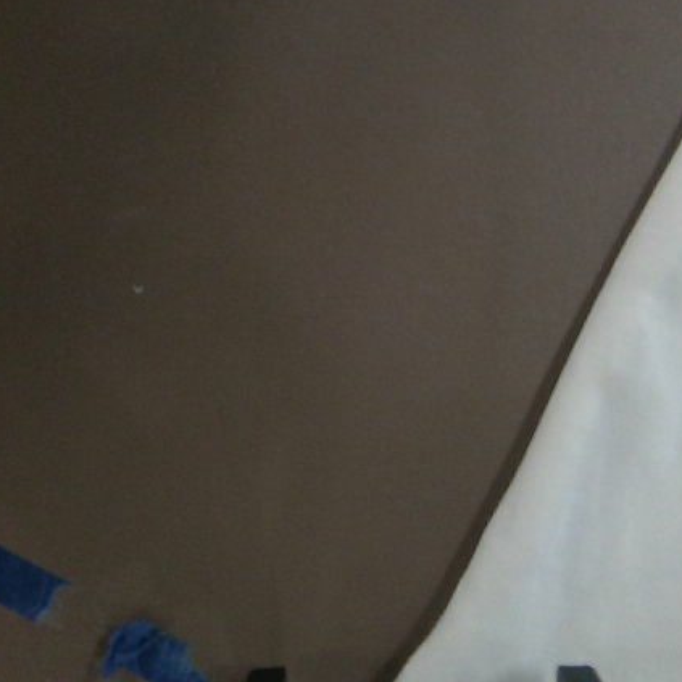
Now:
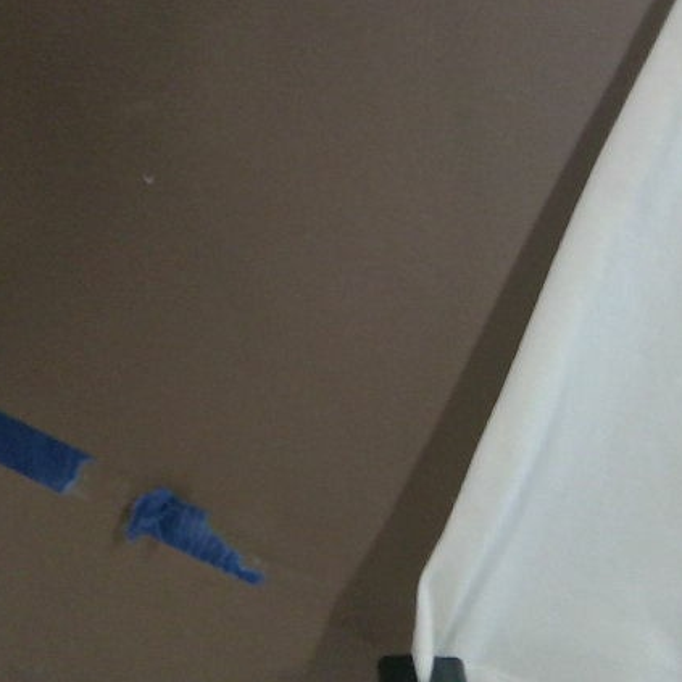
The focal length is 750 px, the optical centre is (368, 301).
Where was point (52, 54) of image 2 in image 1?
[37, 151]
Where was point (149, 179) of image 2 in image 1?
[135, 284]
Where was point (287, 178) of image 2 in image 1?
[282, 283]
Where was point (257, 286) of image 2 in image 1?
[248, 399]
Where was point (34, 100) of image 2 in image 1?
[17, 201]
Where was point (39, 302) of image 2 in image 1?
[17, 415]
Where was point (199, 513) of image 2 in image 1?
[180, 647]
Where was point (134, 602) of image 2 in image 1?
out of view
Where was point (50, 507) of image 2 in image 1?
[23, 636]
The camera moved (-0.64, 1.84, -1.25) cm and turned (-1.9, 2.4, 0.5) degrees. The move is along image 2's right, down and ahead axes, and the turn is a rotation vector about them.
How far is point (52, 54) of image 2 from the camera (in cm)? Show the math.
Match in image 1: (37, 151)
Lens distortion: small
Corrected for the turn = (37, 151) rotated by (1.9, -2.4, -0.5) degrees = (-5, 125)
Parallax in y = 125 − 54 = 71 px
Pixels from centre = 125 − 301 = -176 px
Depth = (focal length × move down − pixels from centre × move ahead) ÷ parallax = (750 × 1.84 − (-176) × (-1.25)) ÷ 71 = (1380 − 220) ÷ 71 = 1160 ÷ 71 = 16.3 cm
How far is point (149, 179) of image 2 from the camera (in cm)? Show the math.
Match in image 1: (135, 284)
Lens distortion: small
Corrected for the turn = (135, 284) rotated by (1.9, -2.4, -0.5) degrees = (100, 261)
Parallax in y = 261 − 179 = 82 px
Pixels from centre = 261 − 301 = -40 px
Depth = (focal length × move down − pixels from centre × move ahead) ÷ parallax = (750 × 1.84 − (-40) × (-1.25)) ÷ 82 = (1380 − 50) ÷ 82 = 1330 ÷ 82 = 16.2 cm
